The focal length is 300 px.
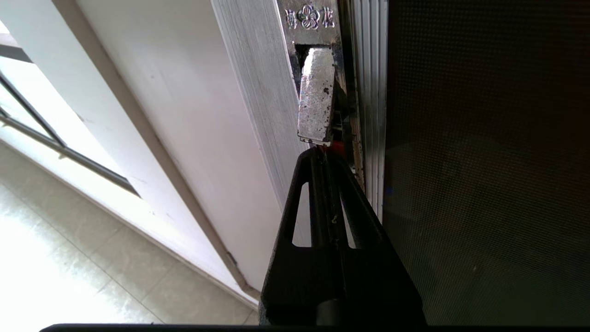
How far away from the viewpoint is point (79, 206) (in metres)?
2.275

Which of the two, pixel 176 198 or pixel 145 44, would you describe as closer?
pixel 145 44

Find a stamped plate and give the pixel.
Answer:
(307, 17)

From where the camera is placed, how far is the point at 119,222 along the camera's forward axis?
2.069m

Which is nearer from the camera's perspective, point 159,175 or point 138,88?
point 138,88

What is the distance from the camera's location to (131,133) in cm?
79.6

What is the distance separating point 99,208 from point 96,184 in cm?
55.9

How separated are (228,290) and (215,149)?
109.0 centimetres

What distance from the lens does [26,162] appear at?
2863 millimetres

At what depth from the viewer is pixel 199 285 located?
5.316 ft

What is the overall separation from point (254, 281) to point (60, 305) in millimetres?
1282

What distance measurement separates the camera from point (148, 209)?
1.375 meters

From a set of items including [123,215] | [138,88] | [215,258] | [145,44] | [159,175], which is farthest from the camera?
[123,215]

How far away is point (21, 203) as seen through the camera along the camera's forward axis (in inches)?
96.47

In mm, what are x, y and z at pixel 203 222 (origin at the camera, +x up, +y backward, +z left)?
(-190, -1055, 330)

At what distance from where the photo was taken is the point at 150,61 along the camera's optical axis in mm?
559

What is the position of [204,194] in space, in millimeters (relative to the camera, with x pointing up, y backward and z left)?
(-79, -895, 275)

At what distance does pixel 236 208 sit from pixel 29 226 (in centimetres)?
234.9
